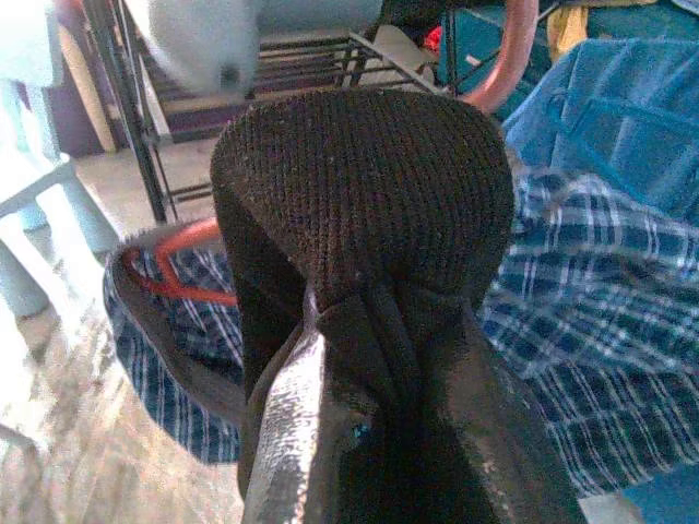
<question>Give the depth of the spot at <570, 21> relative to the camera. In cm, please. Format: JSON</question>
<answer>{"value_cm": 71.9}</answer>
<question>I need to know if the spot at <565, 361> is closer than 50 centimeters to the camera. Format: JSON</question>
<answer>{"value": true}</answer>
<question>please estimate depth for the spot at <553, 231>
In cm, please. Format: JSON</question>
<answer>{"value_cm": 18.7}</answer>
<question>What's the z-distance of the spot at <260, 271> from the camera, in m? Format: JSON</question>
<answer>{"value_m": 0.098}</answer>
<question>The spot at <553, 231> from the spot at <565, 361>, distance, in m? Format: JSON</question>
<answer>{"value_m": 0.108}</answer>
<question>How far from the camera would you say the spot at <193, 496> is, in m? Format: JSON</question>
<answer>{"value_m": 0.718}</answer>
